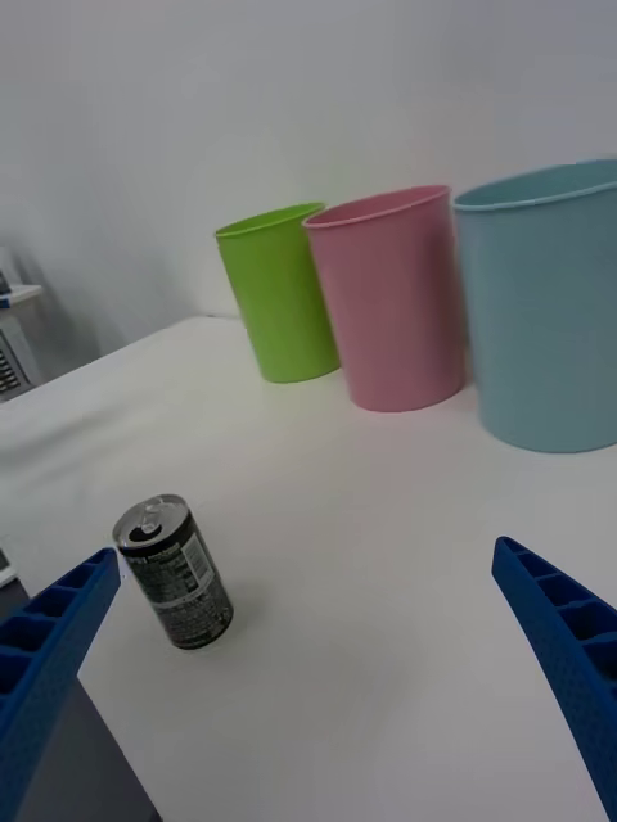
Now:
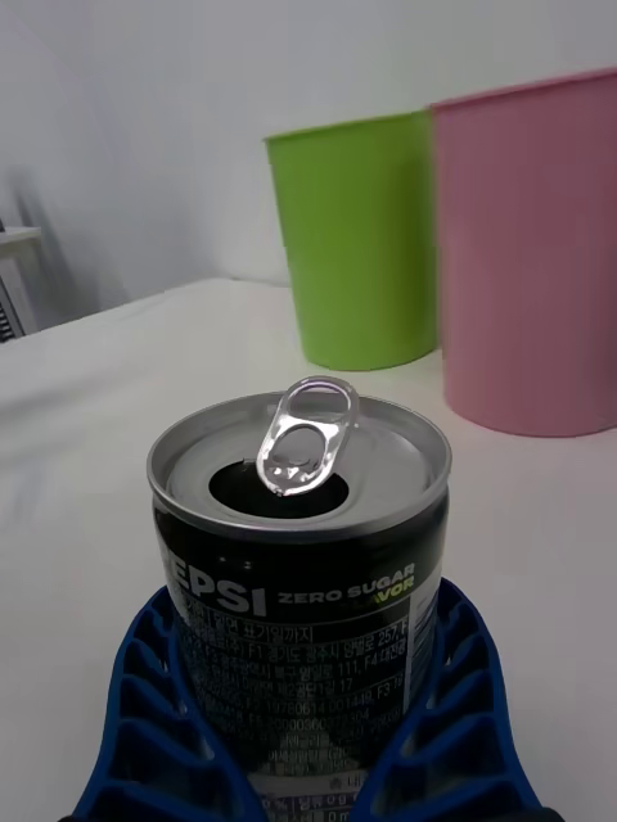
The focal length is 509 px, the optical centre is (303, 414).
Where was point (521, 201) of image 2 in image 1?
[357, 279]
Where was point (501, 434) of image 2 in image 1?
[379, 414]
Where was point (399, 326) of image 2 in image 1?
[321, 349]
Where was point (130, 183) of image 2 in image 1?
[117, 244]
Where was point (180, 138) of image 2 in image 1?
[155, 211]
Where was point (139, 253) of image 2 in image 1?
[129, 300]
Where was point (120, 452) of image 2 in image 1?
[140, 454]
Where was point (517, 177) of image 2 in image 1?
[353, 268]
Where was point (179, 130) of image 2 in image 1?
[153, 205]
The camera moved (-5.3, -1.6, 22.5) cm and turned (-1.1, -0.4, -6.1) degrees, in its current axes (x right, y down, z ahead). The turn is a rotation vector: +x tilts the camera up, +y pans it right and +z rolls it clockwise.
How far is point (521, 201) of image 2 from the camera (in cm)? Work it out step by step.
Same point in image 1: (357, 279)
Lens distortion: small
Without the rotation = (357, 279) rotated by (1.1, 0.4, 6.1) degrees = (376, 275)
Disparity in x = 376 − 521 = -145 px
Pixels from centre = 376 − 303 = 73 px
Depth = (focal length × move right − pixels from centre × move ahead) / disparity = (509 × (-5.3) − 73 × 22.5) / (-145) = (-2697.7 − 1642.5) / (-145) = -4340.2 / (-145) = 29.9 cm
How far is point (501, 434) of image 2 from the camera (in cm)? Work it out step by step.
Same point in image 1: (379, 414)
Lens distortion: small
Without the rotation = (379, 414) rotated by (1.1, 0.4, 6.1) degrees = (383, 413)
Disparity in x = 383 − 501 = -118 px
Pixels from centre = 383 − 303 = 80 px
Depth = (focal length × move right − pixels from centre × move ahead) / disparity = (509 × (-5.3) − 80 × 22.5) / (-118) = (-2697.7 − 1800) / (-118) = -4497.7 / (-118) = 38.1 cm
